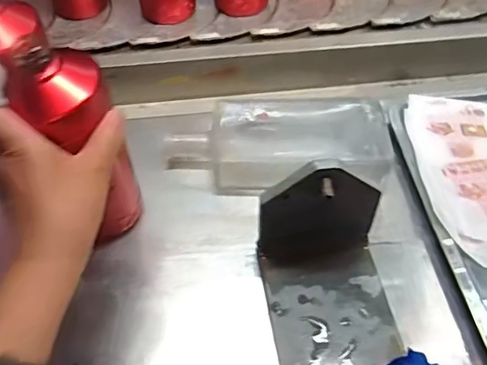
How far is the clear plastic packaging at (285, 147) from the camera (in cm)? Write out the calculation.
Edges: (210, 148), (391, 144)
Physical size ≈ 18.4 cm
Size in pixels = sqrt((391 - 210)^2 + (148 - 144)^2) = 181 px
Focal length ≈ 500 px
Distance = focal length * physical size / size in pixels = 500 * 18.4 / 181 = 50.8 cm
